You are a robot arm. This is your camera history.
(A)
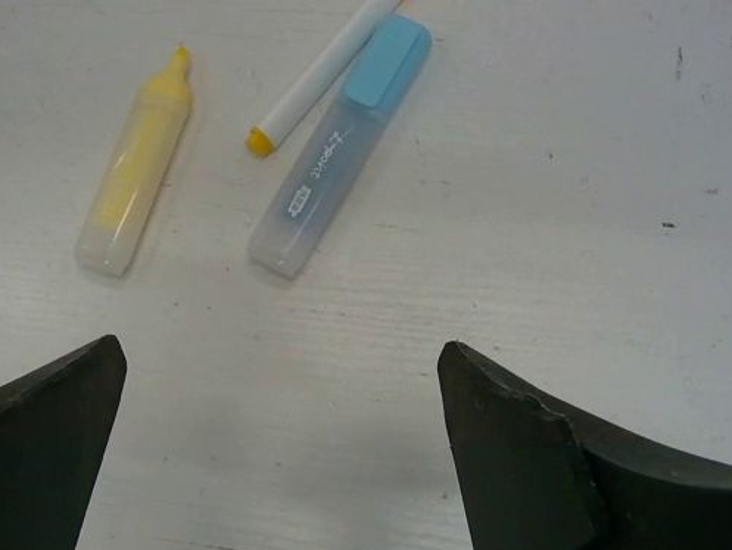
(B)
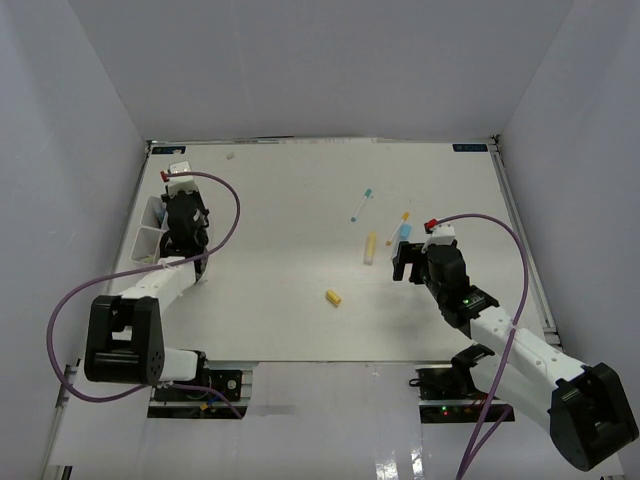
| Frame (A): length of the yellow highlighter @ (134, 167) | 10.5 centimetres. |
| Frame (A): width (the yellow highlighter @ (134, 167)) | 2.3 centimetres. |
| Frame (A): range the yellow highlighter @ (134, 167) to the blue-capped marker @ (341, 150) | 8.5 centimetres. |
